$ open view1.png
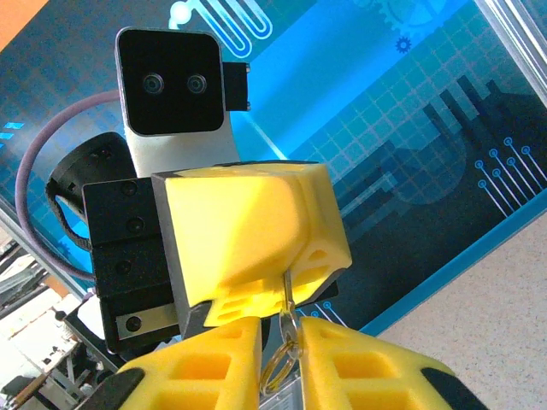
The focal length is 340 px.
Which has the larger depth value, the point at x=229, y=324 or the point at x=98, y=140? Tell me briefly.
The point at x=98, y=140 is further away.

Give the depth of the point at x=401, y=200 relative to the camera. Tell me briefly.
730 mm or so.

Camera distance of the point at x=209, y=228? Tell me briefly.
Close to 82 mm.

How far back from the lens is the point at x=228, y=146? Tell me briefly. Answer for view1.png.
The point at x=228, y=146 sits about 166 mm away.

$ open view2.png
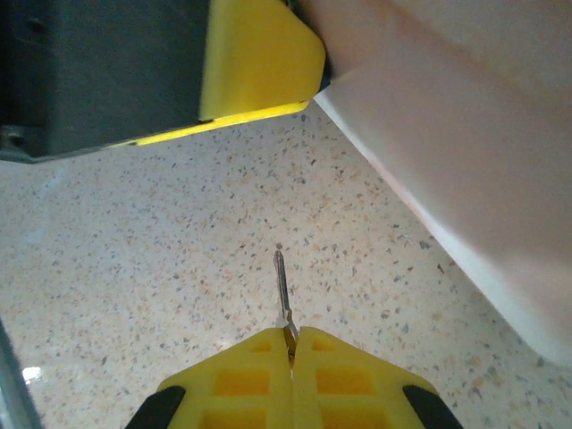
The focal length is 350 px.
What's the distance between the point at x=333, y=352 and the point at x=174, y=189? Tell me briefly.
roughly 184 mm

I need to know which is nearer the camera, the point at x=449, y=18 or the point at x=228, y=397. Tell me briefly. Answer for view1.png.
Closer: the point at x=228, y=397

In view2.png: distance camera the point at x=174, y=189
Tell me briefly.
It's roughly 232 mm from the lens.

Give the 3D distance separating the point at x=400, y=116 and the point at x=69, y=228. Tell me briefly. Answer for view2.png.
Approximately 276 mm.

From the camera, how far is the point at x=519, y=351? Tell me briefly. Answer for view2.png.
Estimated at 125 mm.

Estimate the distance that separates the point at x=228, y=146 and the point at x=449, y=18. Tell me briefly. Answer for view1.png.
About 712 mm apart.

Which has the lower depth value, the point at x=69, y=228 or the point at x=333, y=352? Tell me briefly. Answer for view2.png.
The point at x=333, y=352, it seems.

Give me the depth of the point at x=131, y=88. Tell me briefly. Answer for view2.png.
75 mm, roughly.

